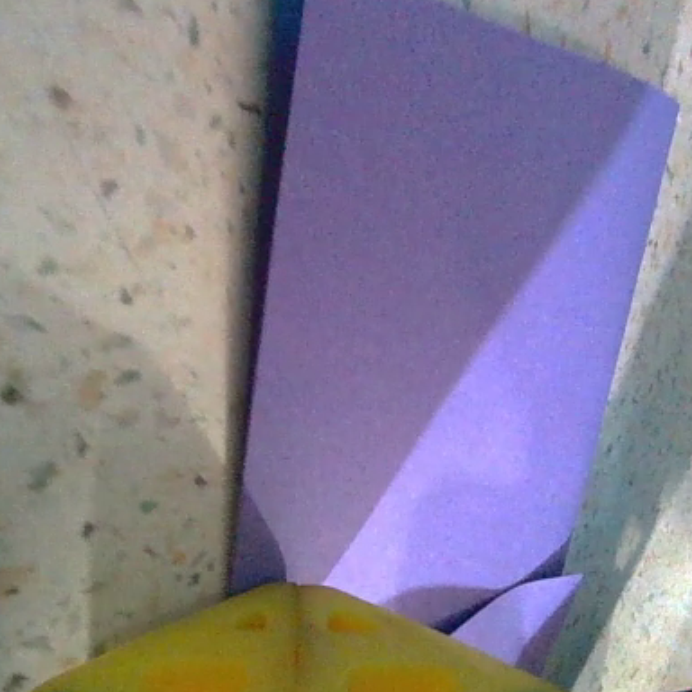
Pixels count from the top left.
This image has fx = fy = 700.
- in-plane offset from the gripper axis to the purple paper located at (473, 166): Right: 0.9 inches / up: 2.1 inches.
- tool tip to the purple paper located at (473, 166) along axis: 1.2 inches.
